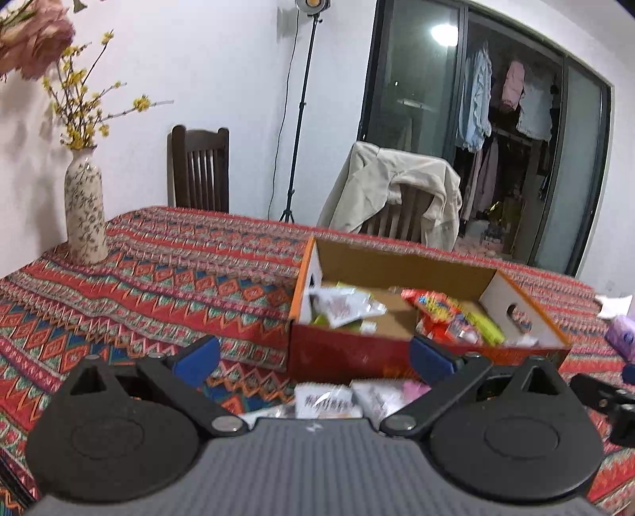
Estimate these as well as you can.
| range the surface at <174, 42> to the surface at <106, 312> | 78.1 centimeters |
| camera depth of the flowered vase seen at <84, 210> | 35.3 centimeters |
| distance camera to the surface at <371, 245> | 66.1 centimeters |
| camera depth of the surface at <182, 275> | 41.4 centimeters |
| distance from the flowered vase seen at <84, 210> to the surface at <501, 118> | 337.4 centimeters |
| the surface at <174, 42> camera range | 60.3 centimeters |
